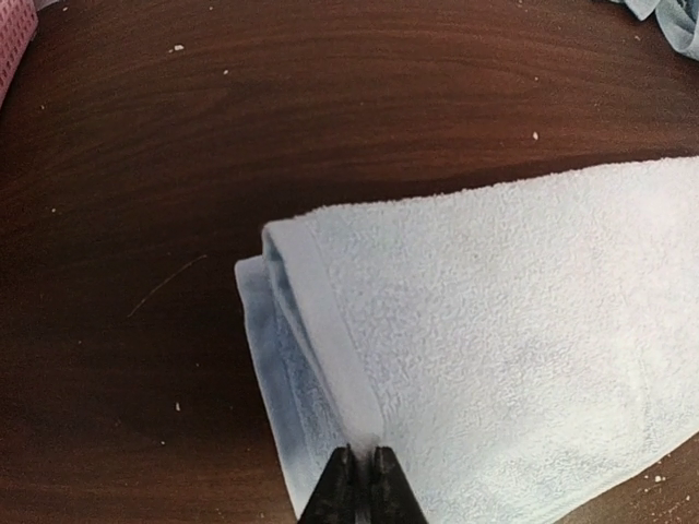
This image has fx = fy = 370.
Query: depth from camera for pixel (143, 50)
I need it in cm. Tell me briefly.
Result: 21.0 cm from the camera.
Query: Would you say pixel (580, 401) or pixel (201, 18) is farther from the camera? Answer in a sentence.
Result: I'd go with pixel (201, 18).
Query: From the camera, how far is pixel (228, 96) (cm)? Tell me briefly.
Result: Around 19.9 cm.
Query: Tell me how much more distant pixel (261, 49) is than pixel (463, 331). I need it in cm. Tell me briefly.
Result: by 5.9 cm
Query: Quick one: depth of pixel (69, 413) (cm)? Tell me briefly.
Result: Somewhere near 15.2 cm.
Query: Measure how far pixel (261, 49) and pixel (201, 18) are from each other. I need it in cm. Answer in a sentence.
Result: It comes to 7.4 cm.
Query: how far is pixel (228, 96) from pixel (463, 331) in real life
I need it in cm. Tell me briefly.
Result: Best guess: 18.8 cm.
